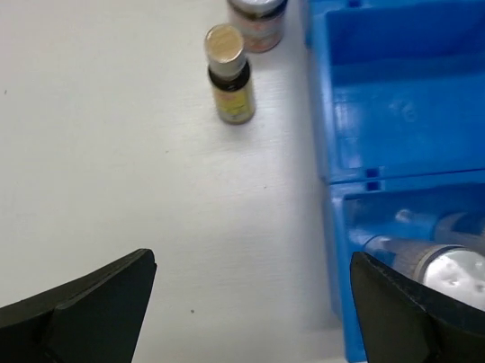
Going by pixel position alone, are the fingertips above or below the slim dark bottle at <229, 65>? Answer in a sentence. The fingertips appear below the slim dark bottle at <229, 65> in the picture.
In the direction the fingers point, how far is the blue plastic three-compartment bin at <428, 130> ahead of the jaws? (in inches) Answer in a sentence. Moving straight along its axis, the tool tip reaches the level of the blue plastic three-compartment bin at <428, 130> after 9.8 in.
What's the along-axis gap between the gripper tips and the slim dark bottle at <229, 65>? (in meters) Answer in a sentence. In the pointing direction, the distance still to close between the jaws and the slim dark bottle at <229, 65> is 0.163 m.
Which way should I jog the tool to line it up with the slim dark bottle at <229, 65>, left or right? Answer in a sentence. The side of the gripper that the slim dark bottle at <229, 65> is on is the left.
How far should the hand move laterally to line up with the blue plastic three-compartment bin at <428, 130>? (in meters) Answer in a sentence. The left-right offset of the blue plastic three-compartment bin at <428, 130> with respect to the end effector is 0.192 m to the right.
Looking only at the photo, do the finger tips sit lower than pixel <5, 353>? No.
